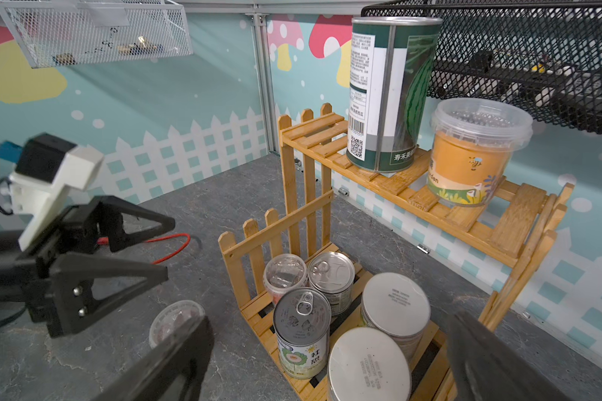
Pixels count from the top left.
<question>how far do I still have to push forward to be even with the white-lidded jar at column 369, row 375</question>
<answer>roughly 3.5 in</answer>
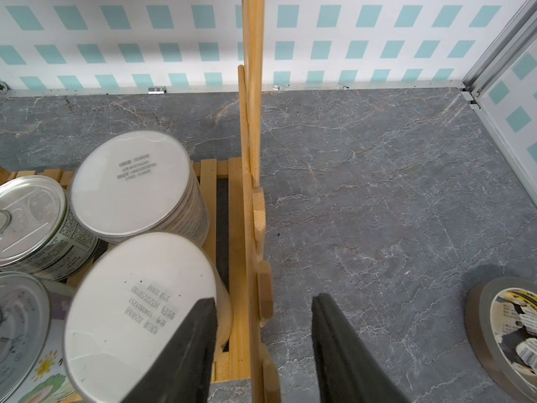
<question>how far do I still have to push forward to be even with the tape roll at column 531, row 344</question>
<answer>roughly 3.2 in</answer>
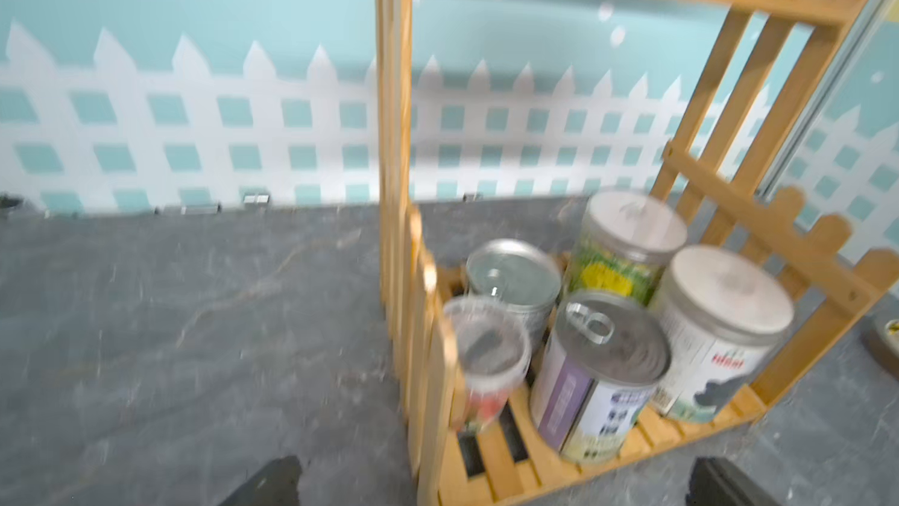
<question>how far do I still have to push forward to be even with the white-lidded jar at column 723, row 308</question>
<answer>roughly 6.2 in</answer>
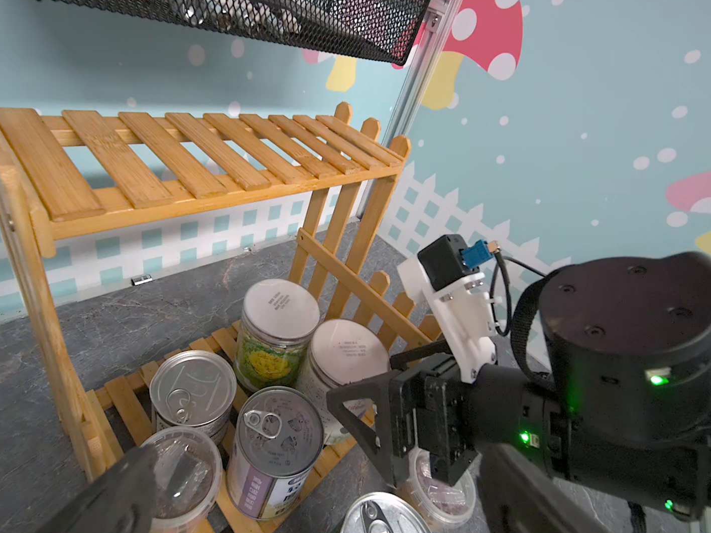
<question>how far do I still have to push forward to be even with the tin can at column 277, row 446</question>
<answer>roughly 4.8 in</answer>
